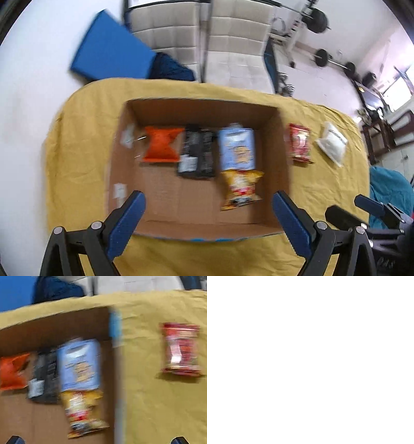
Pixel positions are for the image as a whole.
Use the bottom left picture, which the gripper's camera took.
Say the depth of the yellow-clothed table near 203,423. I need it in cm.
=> 28.7
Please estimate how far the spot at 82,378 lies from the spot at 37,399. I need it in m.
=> 0.117
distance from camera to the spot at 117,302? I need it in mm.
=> 404
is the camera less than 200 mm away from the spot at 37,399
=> no
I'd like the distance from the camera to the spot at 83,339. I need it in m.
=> 0.377
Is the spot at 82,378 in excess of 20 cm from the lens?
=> yes
